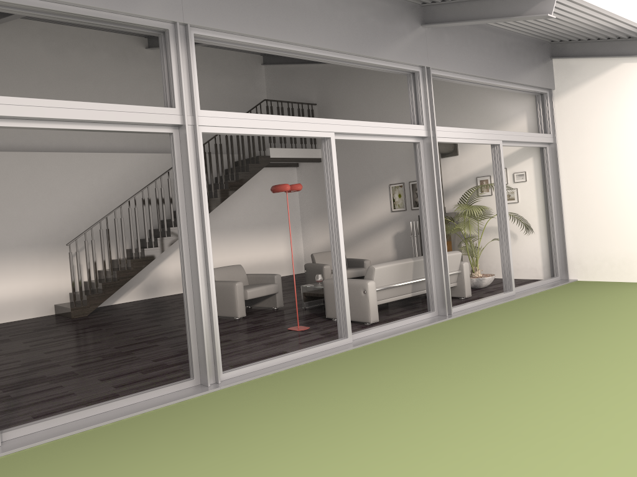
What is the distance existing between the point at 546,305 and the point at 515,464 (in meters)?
4.49

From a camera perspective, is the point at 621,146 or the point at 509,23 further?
the point at 621,146

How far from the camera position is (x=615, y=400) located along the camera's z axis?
3561mm

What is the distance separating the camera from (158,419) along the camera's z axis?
3948 mm

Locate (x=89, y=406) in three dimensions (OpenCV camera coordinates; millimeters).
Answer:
(-1717, 1424, 4140)

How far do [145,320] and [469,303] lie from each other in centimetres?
483

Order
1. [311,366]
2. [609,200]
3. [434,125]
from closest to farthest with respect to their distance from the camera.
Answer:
[311,366] < [434,125] < [609,200]

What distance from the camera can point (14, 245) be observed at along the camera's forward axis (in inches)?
385

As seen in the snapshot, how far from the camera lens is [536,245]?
9.23 meters

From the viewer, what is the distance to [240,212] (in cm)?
1285

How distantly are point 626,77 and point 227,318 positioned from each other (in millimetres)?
6787

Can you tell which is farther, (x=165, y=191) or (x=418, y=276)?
(x=165, y=191)

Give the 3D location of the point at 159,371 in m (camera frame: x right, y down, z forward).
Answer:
(-1.53, 1.49, 5.30)

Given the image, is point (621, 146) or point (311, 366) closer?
point (311, 366)

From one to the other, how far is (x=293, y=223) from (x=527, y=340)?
9.00 metres

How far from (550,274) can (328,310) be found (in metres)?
4.17

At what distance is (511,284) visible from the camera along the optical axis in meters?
7.79

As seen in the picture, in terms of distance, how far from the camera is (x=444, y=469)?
2824mm

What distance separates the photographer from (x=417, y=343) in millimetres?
5528

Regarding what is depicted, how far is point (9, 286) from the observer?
31.8 feet

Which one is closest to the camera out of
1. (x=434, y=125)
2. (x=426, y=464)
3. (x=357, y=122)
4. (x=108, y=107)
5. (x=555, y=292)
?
(x=426, y=464)

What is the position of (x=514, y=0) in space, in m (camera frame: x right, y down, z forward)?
(2.07, -2.29, 5.83)

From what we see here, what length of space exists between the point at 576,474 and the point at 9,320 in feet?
31.7
